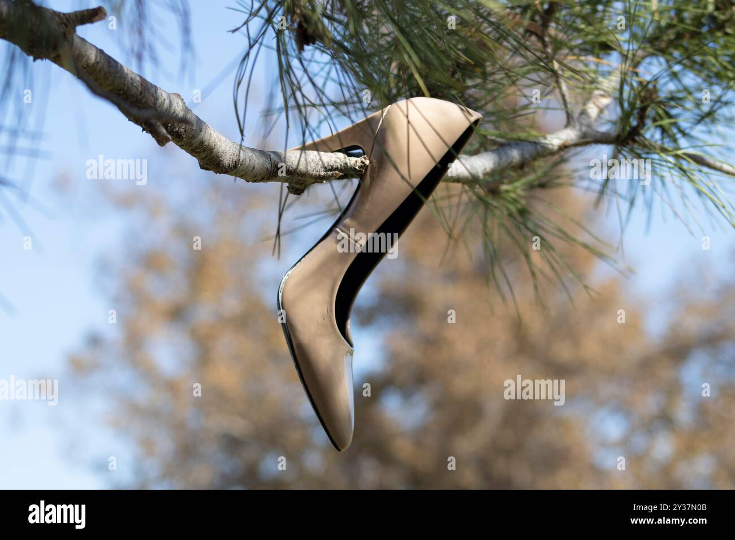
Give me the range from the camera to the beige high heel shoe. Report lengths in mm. 668mm
